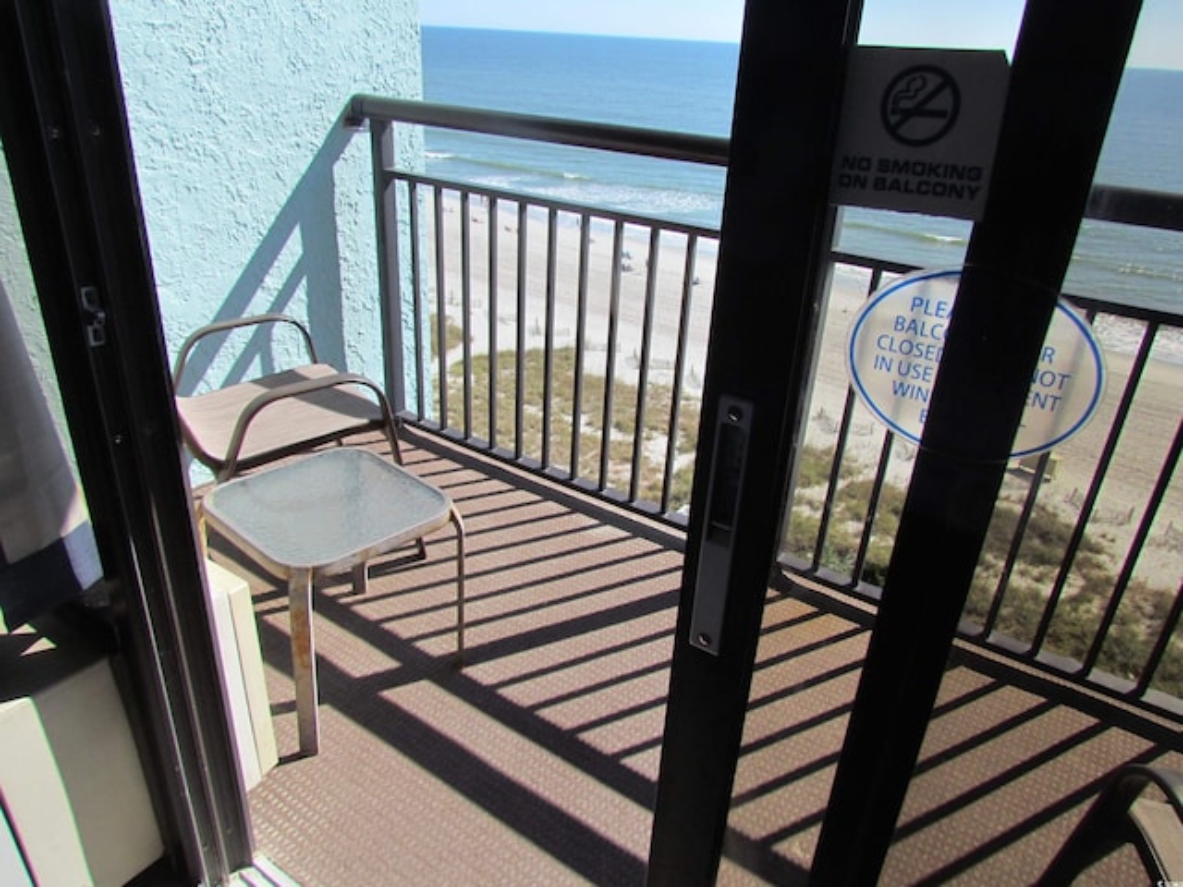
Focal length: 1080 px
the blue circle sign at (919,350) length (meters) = 0.24
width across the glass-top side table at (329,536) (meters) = 0.48
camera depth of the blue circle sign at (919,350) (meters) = 1.01
